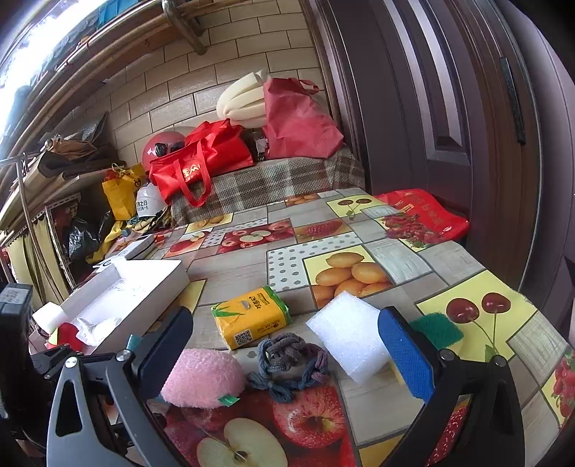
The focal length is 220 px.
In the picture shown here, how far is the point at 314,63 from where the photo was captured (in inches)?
33.63

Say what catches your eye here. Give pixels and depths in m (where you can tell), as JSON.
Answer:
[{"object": "pink ball", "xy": [203, 375], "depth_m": 0.132}, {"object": "dark wooden door", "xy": [449, 108], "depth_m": 0.400}, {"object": "fruit-print cloth", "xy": [359, 230], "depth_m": 0.386}, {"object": "grey rope knot", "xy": [291, 359]}, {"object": "green-and-yellow sponge", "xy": [437, 327], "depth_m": 0.135}]

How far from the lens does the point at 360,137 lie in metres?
0.716

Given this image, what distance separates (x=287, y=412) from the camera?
131 mm

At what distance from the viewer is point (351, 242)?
354mm

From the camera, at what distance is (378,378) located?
0.139 metres

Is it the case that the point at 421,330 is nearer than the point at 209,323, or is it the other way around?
the point at 421,330

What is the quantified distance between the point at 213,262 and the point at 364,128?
0.654 m

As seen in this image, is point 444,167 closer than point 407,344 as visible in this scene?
No

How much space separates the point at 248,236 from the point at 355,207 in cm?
25.4

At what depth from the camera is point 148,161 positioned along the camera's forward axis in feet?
2.632

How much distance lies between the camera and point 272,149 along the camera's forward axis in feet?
2.512

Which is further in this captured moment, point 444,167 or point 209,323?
point 444,167

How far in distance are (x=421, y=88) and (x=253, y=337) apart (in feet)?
2.635

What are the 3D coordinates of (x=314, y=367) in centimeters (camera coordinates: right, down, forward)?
(2.3, 9.6, 15.2)

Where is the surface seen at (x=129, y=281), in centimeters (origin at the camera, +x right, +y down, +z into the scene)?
(-33.3, 8.2, 38.2)

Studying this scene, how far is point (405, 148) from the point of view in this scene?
2.252ft

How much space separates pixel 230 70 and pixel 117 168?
754mm
